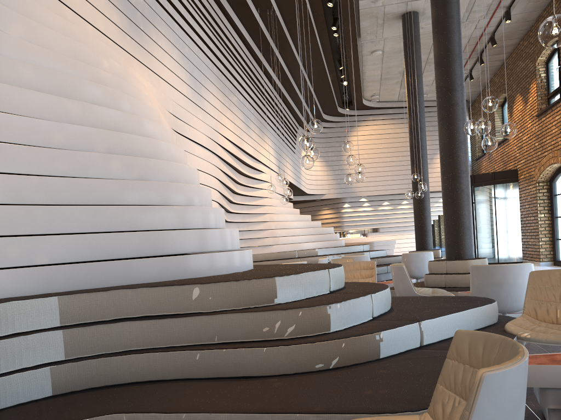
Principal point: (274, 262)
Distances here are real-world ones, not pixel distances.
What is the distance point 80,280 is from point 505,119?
16.5m

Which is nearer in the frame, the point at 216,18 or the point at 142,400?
the point at 142,400

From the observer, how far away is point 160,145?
376 centimetres

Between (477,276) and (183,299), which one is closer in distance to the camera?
(183,299)

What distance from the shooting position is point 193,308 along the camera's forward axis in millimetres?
2813

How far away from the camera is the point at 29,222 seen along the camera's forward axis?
9.22ft

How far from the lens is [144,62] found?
5.01 metres

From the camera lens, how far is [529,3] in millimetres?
10989

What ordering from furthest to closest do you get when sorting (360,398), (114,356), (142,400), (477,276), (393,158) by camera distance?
1. (393,158)
2. (477,276)
3. (114,356)
4. (142,400)
5. (360,398)

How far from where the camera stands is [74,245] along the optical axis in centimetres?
297

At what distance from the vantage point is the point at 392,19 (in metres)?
11.0

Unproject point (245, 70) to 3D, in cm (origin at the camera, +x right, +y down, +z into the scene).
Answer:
(-60, -391, 983)

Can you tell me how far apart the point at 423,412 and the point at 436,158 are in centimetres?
1830

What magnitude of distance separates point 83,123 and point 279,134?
990cm

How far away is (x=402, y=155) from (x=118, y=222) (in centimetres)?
1712

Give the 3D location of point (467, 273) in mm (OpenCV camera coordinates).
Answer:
(2523, 152, 6343)

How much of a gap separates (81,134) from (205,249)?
1.14 m

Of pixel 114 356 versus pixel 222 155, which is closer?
pixel 114 356

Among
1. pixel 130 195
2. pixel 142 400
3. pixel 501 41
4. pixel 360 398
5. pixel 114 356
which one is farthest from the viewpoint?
pixel 501 41

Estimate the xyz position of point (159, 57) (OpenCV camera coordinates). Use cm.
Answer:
(-129, -229, 539)

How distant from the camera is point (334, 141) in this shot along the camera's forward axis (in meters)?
18.6

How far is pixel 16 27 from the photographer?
306cm

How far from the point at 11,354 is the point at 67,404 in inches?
15.0
